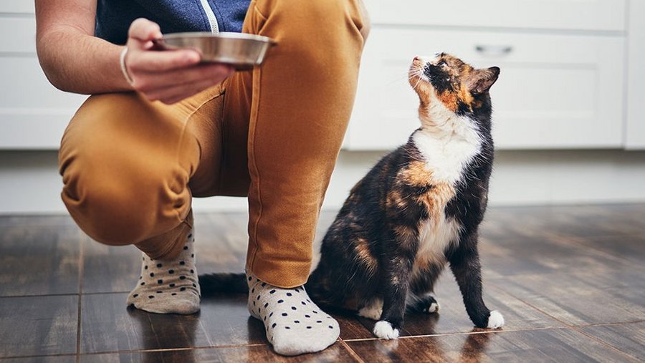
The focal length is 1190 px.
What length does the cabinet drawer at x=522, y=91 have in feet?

Maybe 2.3 ft.

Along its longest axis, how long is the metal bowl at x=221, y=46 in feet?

0.4 ft, roughly.

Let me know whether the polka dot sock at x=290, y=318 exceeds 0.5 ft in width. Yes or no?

No

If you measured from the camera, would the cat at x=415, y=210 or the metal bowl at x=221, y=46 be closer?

The metal bowl.

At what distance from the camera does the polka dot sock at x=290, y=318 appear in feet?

Around 5.6 ft.

